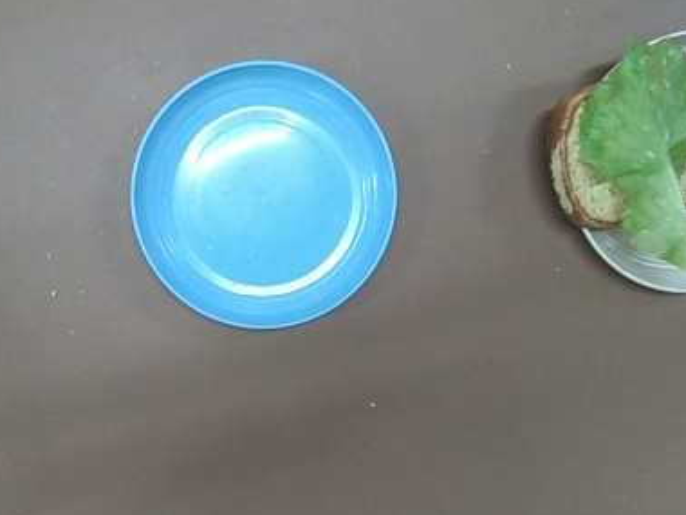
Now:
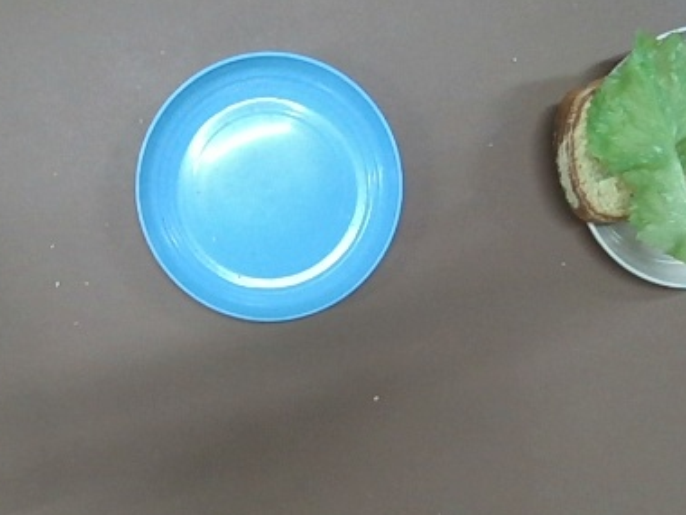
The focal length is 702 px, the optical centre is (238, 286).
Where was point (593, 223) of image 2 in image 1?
[587, 228]
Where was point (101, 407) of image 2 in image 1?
[99, 416]
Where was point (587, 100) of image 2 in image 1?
[580, 106]
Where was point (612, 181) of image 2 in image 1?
[606, 186]
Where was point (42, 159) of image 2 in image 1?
[38, 169]
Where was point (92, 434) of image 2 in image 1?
[90, 443]
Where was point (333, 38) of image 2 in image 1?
[326, 47]
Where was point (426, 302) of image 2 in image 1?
[422, 308]
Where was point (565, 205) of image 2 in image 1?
[560, 210]
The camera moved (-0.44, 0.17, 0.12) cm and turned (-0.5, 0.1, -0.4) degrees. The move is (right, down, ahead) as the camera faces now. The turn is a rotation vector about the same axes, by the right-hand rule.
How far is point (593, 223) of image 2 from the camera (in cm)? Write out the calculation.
Same point in image 1: (587, 228)
Lens distortion: small
With the camera's turn undone = (587, 228) rotated by (0.5, -0.1, 0.4) degrees = (586, 224)
Disparity in x = 586 - 593 = -7 px, too small to triangulate
Depth ≈ 52.3 cm
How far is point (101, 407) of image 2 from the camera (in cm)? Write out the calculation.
Same point in image 1: (99, 416)
Lens distortion: small
With the camera's turn undone = (99, 416) rotated by (0.5, -0.1, 0.4) degrees = (97, 409)
Disparity in x = 97 - 101 = -4 px, too small to triangulate
Depth ≈ 56.1 cm
